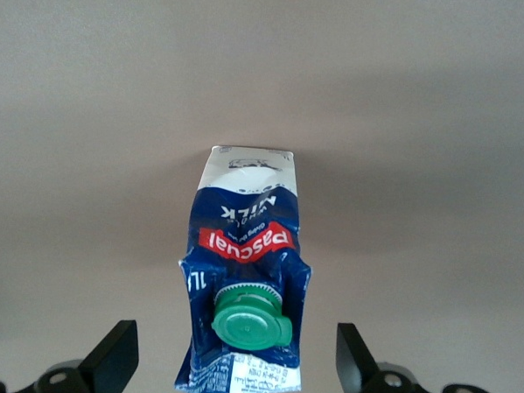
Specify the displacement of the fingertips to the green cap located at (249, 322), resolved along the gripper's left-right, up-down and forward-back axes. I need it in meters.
right: 0.005; up: 0.014; back: 0.020
